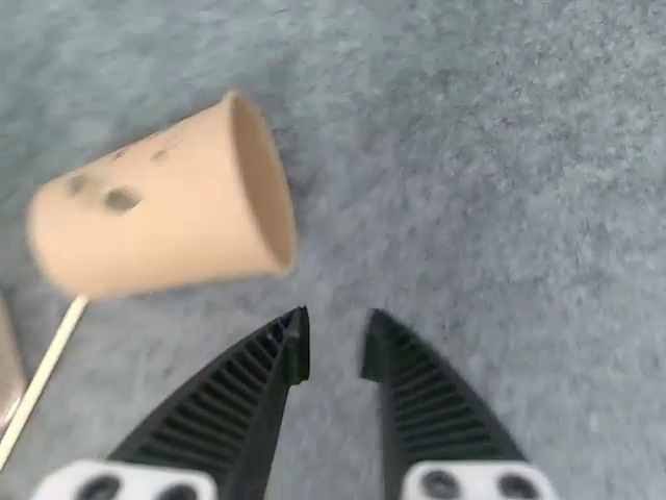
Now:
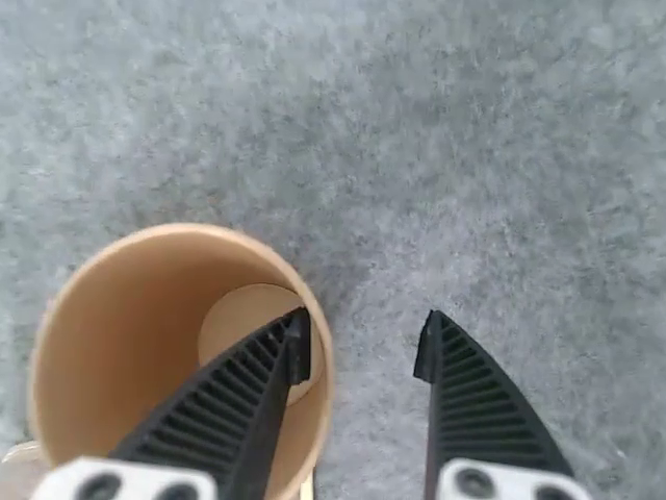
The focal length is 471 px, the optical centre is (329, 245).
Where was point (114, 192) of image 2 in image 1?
out of view
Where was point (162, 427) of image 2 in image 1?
on the gripper
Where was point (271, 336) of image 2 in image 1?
on the gripper
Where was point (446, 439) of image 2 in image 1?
on the gripper
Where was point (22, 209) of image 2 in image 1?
out of view
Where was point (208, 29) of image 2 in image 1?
out of view
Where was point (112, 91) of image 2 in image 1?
out of view
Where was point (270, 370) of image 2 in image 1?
on the gripper
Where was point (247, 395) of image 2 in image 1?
on the gripper
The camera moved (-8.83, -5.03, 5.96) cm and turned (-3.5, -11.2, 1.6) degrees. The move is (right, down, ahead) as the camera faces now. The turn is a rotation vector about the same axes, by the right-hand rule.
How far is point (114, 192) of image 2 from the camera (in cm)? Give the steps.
In image 1: out of view, so can't triangulate
Depth ≈ 21.8 cm
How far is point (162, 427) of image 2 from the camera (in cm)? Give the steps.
In image 1: it moves with the camera, so can't triangulate
Depth ≈ 8.5 cm
